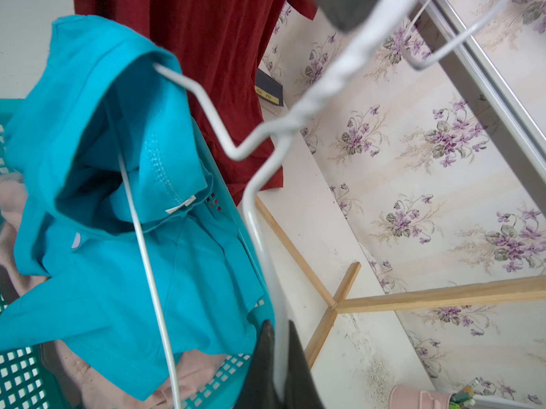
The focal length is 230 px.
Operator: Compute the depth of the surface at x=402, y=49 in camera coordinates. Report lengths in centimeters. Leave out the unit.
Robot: 48.6
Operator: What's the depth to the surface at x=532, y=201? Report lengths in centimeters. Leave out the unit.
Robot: 41.0
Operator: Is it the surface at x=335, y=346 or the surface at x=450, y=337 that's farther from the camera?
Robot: surface at x=450, y=337
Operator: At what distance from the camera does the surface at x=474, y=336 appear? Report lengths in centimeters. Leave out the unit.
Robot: 52.3
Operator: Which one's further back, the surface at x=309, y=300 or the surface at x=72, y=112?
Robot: surface at x=309, y=300
